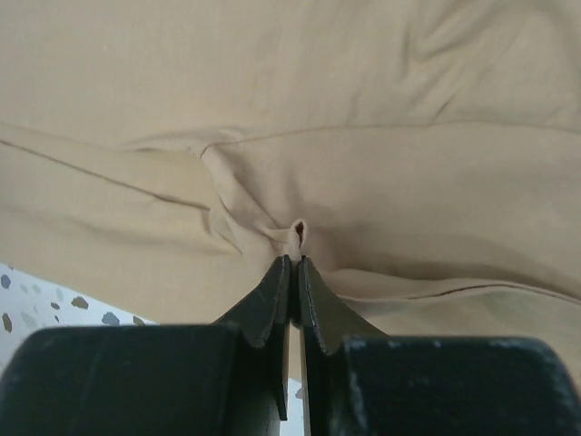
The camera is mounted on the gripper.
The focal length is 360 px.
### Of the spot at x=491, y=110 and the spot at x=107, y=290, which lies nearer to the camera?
The spot at x=491, y=110

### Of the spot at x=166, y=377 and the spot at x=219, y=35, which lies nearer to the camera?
The spot at x=166, y=377

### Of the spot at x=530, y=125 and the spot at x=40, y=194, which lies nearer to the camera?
The spot at x=530, y=125

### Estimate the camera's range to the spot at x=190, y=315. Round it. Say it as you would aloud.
Twenty-four centimetres

